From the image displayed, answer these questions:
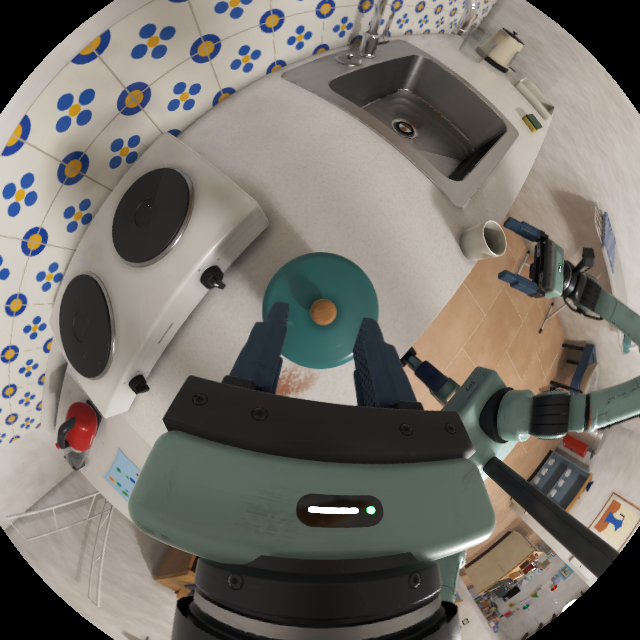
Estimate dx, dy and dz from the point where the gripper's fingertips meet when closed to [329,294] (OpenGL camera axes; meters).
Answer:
(0.007, 0.028, -0.045)

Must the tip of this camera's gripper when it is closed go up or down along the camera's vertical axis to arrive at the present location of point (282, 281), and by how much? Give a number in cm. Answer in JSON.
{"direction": "up", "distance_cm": 4.0}

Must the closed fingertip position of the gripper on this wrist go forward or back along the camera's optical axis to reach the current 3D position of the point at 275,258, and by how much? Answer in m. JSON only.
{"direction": "forward", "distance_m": 0.183}

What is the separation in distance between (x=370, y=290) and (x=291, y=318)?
0.250 feet

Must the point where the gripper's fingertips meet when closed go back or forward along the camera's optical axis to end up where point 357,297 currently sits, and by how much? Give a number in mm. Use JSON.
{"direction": "forward", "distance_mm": 50}

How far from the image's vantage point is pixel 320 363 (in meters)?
0.207

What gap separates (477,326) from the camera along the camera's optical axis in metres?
1.340

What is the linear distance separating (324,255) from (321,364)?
0.100 m

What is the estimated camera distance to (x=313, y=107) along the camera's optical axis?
31.7cm

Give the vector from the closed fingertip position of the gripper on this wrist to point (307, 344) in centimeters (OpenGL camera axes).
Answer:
(-1.3, -1.6, -4.9)

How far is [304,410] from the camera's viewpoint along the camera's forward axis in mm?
62

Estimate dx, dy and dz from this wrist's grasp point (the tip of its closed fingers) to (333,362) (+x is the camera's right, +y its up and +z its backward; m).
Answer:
(0.011, -0.034, -0.055)

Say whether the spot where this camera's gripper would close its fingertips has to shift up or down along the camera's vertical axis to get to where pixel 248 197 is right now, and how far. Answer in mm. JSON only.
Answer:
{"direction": "up", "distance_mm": 163}

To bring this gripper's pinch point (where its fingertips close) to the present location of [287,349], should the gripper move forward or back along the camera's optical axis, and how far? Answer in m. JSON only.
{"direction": "forward", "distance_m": 0.051}

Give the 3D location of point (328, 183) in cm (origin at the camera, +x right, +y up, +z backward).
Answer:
(1.4, 22.6, -33.3)

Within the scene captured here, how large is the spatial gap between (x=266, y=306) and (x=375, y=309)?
100mm

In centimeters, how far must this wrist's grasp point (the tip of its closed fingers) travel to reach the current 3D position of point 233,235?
20.1

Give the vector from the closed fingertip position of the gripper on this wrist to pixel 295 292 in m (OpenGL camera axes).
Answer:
(-0.023, 0.030, -0.045)

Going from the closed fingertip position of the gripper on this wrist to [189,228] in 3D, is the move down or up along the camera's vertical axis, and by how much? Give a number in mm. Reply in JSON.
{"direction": "up", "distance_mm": 126}

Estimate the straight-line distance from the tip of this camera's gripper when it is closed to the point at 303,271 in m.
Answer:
0.068
